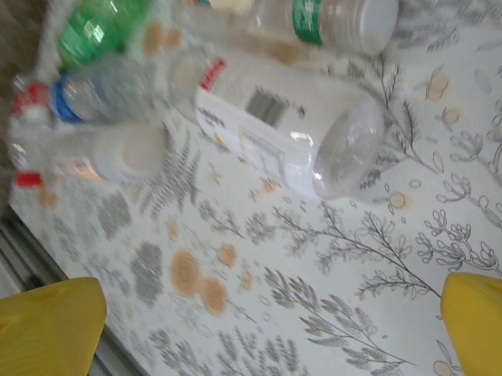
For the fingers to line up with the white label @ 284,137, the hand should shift 8 mm right.
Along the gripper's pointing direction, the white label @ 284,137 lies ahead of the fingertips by 96 mm.
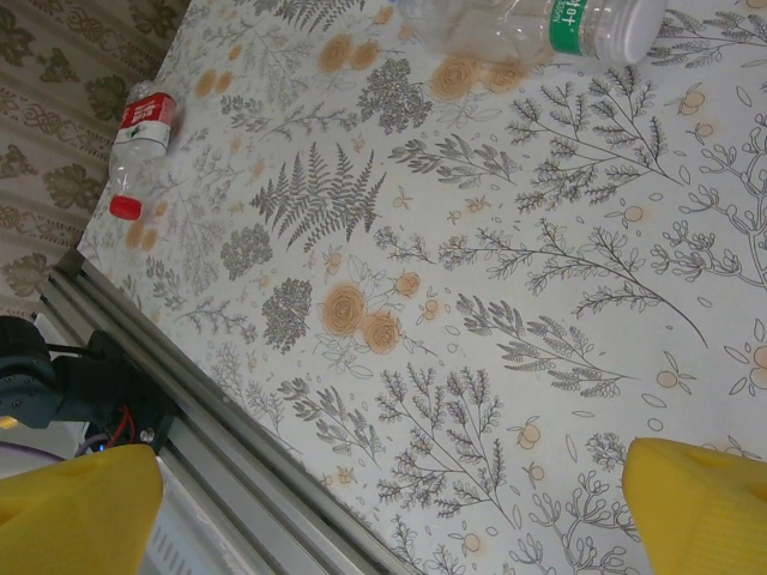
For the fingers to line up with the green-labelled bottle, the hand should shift 91 mm right.
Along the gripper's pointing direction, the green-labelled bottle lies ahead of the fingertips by 241 mm.
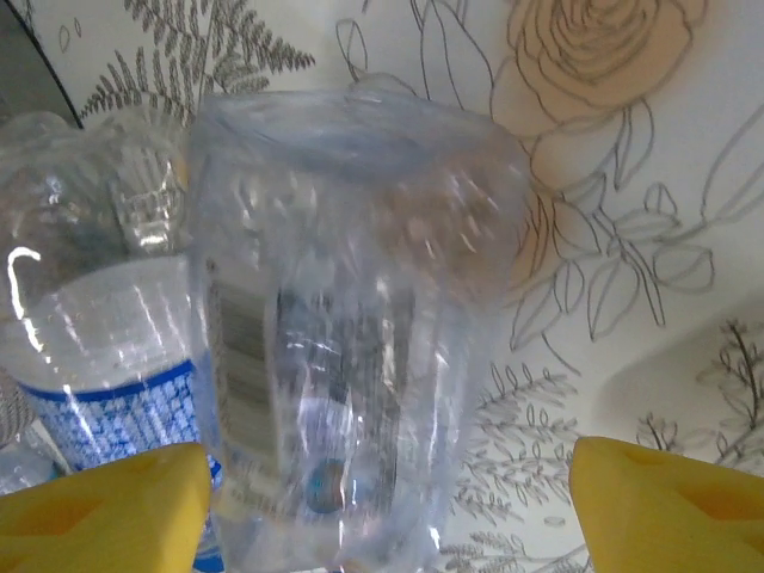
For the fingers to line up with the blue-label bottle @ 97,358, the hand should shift 60 mm left.
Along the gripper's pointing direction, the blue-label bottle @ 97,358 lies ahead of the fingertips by 10 mm.
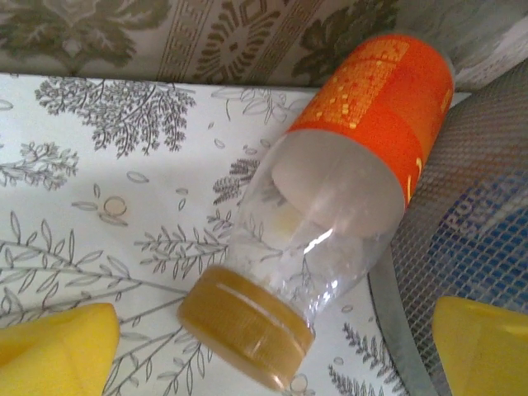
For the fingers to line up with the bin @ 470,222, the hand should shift 76 mm right.
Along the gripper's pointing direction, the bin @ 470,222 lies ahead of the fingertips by 37 mm.
